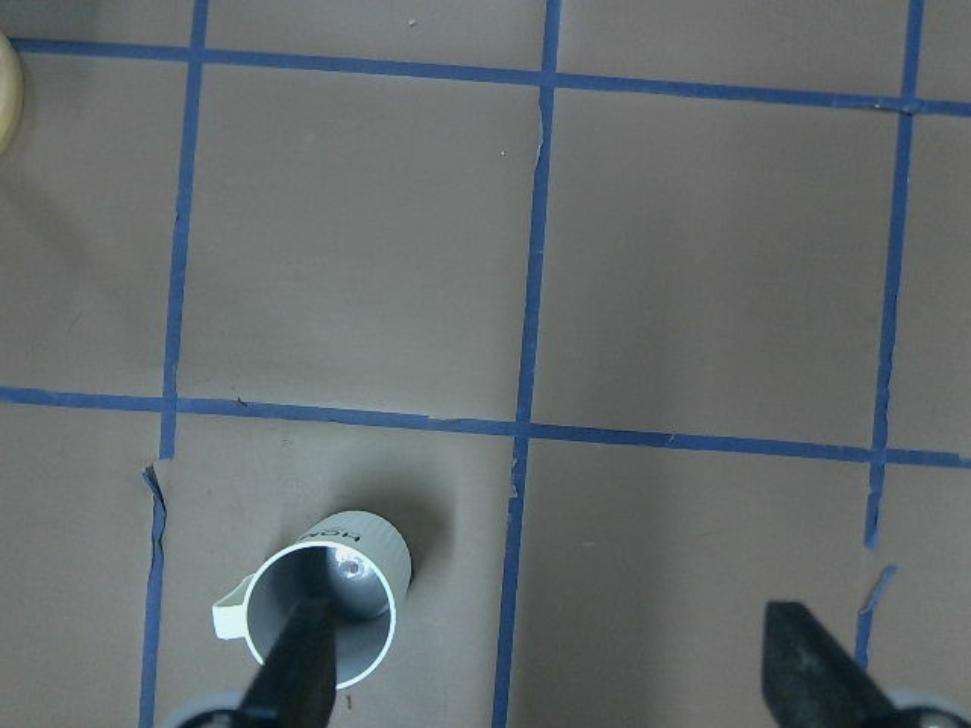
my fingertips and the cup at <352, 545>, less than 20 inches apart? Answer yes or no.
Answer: Yes
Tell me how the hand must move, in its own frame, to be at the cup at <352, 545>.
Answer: Left: 3.5 inches / down: 2.6 inches / forward: 8.7 inches
